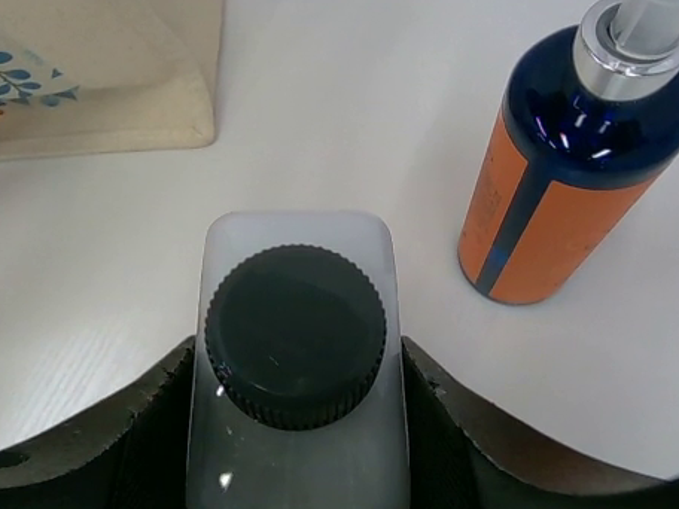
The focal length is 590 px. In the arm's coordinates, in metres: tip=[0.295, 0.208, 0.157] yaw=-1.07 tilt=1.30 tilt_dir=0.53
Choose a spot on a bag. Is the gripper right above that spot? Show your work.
Bag: pixel (8, 33)
Where the gripper would land: (299, 348)
Offset right in the picture ≈ -0.138 m
Offset up in the picture ≈ 0.161 m
Picture right, in the arm's axes = (cos(yaw), sin(yaw)) = (cos(-1.07), sin(-1.07)) = (0.480, -0.877)
Picture up, in the arm's axes = (-sin(yaw), cos(yaw)) = (0.877, 0.480)
Move = offset right × picture right + offset up × picture up = -0.138 × (0.480, -0.877) + 0.161 × (0.877, 0.480) = (0.075, 0.198) m
Target = tip + move = (0.295, 0.208) + (0.075, 0.198) = (0.370, 0.406) m
Length of the move = √(0.075² + 0.198²) = 0.212 m
Lined up (within 0.02 m)? 0.212 ≥ 0.02, so no
